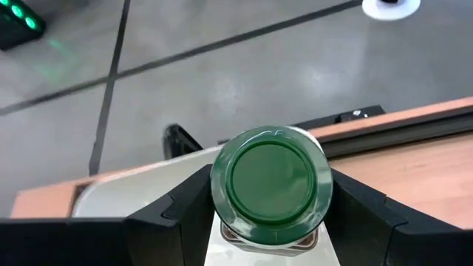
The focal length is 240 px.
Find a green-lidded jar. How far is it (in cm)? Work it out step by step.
Location: (270, 184)
Edge pixels: (271, 125), (271, 247)
Apparent size = 247 - 125 = 122 px
Actual size ≈ 4.4 cm
Distance from the camera = focal length * actual size / apparent size = 240 * 4.4 / 122 = 8.7 cm
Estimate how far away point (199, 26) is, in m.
1.81
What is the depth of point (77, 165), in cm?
147.6
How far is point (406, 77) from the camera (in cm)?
116.0
